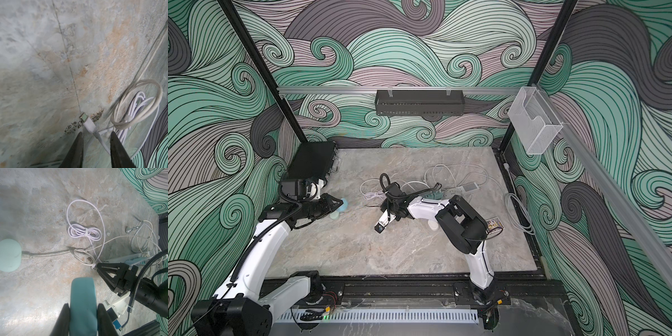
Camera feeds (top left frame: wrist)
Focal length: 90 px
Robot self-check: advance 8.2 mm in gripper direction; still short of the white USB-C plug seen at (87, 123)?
Yes
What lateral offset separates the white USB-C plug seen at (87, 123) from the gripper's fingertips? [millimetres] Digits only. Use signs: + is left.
10
